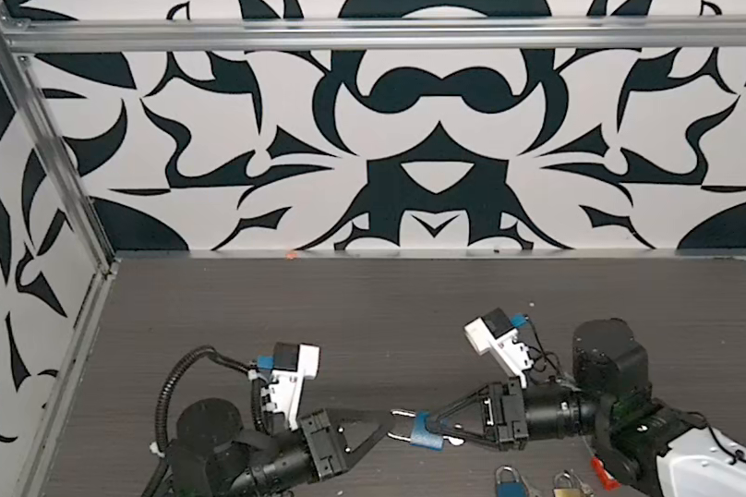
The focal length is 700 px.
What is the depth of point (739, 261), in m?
1.271
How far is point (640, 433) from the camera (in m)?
0.652
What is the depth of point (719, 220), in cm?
122.5
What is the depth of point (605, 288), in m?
1.237
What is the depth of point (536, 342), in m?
0.742
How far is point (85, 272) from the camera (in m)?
1.271
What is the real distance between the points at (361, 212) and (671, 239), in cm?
57.1
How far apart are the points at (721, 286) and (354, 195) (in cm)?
67.1
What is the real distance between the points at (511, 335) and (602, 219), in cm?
59.3
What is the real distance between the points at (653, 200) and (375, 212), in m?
0.482
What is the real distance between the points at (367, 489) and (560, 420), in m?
0.359
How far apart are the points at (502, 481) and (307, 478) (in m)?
0.357
